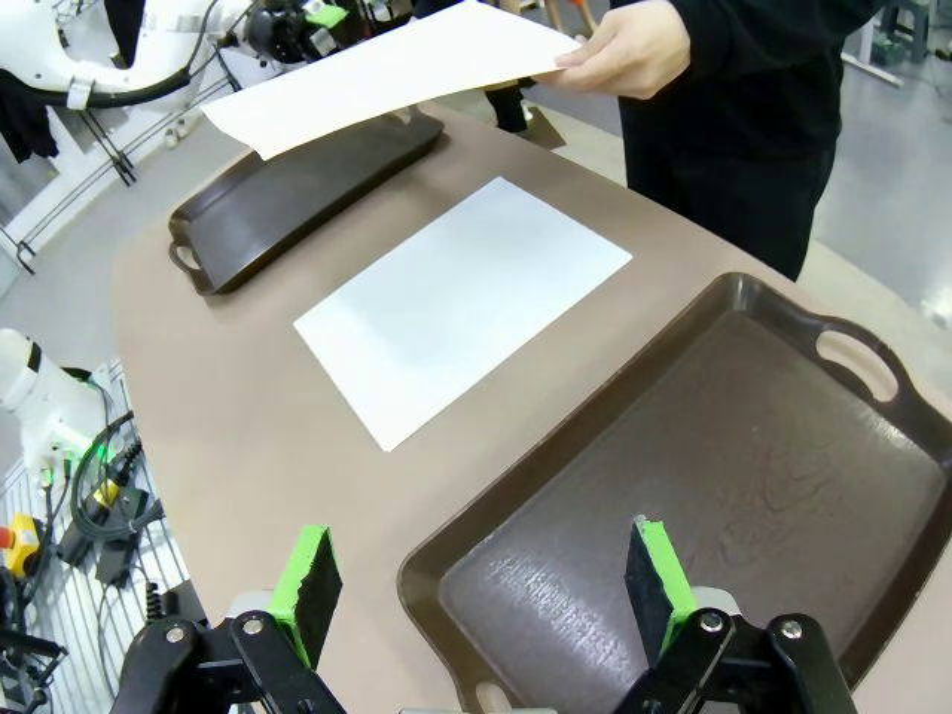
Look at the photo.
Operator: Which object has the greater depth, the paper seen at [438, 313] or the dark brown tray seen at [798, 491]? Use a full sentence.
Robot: In this photo, of the paper seen at [438, 313] and the dark brown tray seen at [798, 491], the more distant one is the paper.
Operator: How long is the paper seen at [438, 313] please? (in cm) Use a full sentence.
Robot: The length of the paper seen at [438, 313] is about 29.4 cm.
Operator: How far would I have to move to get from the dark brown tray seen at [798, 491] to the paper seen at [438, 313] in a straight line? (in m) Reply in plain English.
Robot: Straight-line distance, the dark brown tray seen at [798, 491] to the paper seen at [438, 313]: 0.360 m.
